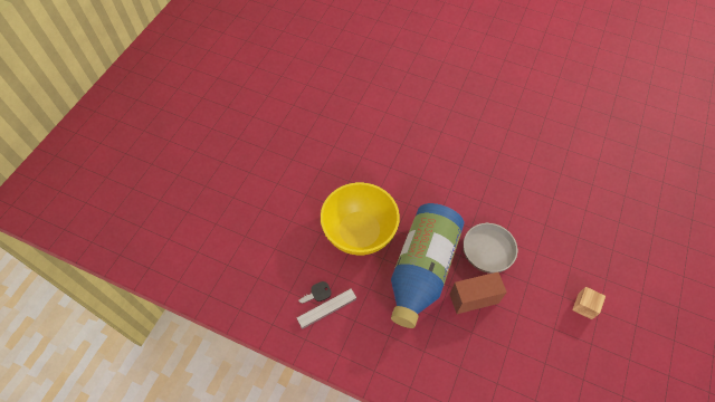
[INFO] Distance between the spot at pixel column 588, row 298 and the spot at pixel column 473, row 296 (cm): 14
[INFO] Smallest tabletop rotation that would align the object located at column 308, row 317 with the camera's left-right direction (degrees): 30
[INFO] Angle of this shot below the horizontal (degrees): 60
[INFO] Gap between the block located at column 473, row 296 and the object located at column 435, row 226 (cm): 1
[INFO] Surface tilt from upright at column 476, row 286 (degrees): 90
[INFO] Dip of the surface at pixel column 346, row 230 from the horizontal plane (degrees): 2
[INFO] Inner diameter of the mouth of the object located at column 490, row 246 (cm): 7
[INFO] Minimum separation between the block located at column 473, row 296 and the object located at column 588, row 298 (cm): 9
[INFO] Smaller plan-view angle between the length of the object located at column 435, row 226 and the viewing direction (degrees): 21
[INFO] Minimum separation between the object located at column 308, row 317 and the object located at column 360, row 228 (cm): 4
